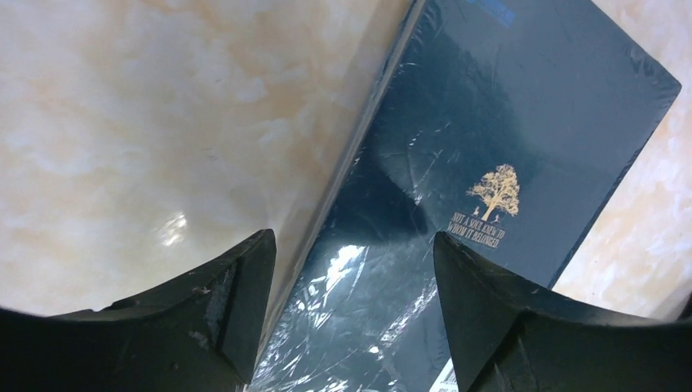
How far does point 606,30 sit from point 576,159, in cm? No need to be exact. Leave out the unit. 6
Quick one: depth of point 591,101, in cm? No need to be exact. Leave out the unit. 17
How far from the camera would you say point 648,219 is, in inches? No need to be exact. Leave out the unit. 9
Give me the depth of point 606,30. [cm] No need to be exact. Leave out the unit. 16
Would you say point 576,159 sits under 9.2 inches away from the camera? Yes
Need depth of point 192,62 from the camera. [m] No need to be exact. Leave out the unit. 0.13
